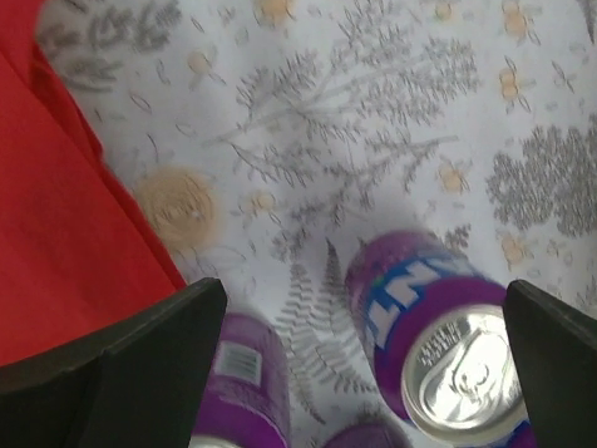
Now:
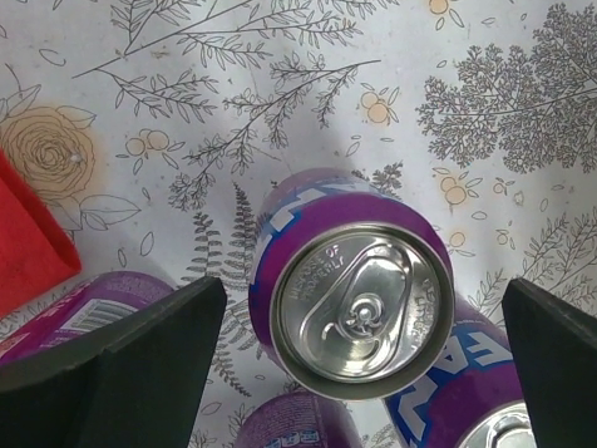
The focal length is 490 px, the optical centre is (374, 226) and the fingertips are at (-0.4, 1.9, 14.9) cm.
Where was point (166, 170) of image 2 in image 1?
[270, 226]
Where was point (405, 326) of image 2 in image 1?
[503, 389]
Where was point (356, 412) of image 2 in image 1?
[416, 441]
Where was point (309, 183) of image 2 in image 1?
[410, 254]
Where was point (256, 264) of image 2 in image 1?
[368, 323]
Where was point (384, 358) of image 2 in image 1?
[485, 413]
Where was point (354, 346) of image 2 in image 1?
[462, 404]
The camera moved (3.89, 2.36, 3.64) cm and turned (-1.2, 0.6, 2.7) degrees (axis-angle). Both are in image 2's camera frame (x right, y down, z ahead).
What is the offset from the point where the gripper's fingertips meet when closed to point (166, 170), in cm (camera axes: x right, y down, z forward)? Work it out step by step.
Same point in image 1: (270, 226)
Lens distortion: small
Corrected for the turn = (270, 226) rotated by (1.2, -0.6, -2.7) degrees = (264, 221)
Parallax in x = 264 - 166 = 98 px
Pixels from centre = 264 - 374 = -110 px
Depth = (focal length × move right - pixels from centre × move ahead) / parallax = (490 × 3.89 - (-110) × 3.64) / 98 = (1906.1 - (-400.4)) / 98 = 2306.5 / 98 = 23.5 cm
Right of the camera = (x - centre x) × depth / focal length = (166 - 374) × 23.5 / 490 = -10.0 cm
Down from the camera = (y - centre y) × depth / focal length = (170 - 226) × 23.5 / 490 = -2.7 cm
From the fingertips = (right, down, depth) - fingertips = (-10.0, -2.7, 23.5) - (-0.4, 1.9, 14.9) = (-9.6, -4.6, 8.6) cm
Between the fingers? no
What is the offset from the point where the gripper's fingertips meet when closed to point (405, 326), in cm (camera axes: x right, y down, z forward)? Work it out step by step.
Same point in image 1: (503, 389)
Lens distortion: small
Corrected for the turn = (503, 389) rotated by (1.2, -0.6, -2.7) degrees = (504, 371)
Parallax in x = 504 - 405 = 99 px
Pixels from centre = 504 - 374 = 130 px
Depth = (focal length × move right - pixels from centre × move ahead) / parallax = (490 × 3.89 - 130 × 3.64) / 99 = (1906.1 - 473.2) / 99 = 1432.9 / 99 = 14.5 cm
Right of the camera = (x - centre x) × depth / focal length = (405 - 374) × 14.5 / 490 = 0.9 cm
Down from the camera = (y - centre y) × depth / focal length = (326 - 226) × 14.5 / 490 = 3.0 cm
From the fingertips = (right, down, depth) - fingertips = (0.9, 3.0, 14.5) - (-0.4, 1.9, 14.9) = (1.3, 1.1, -0.4) cm
Between the fingers? yes
